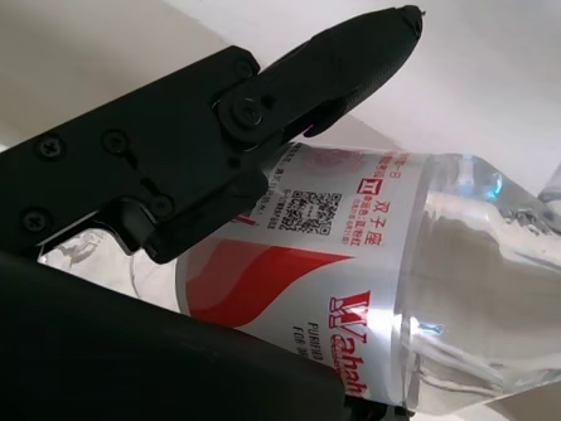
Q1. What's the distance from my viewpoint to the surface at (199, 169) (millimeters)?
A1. It's about 83 mm away.

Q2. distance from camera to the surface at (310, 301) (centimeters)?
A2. Approximately 9.3 cm.

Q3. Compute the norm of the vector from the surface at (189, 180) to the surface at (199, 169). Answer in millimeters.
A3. Just about 3 mm.

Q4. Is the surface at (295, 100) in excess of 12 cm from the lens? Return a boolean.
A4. False

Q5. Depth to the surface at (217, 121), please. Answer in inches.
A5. I'd estimate 3.4 in.

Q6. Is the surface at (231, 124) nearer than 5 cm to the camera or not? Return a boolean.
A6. False

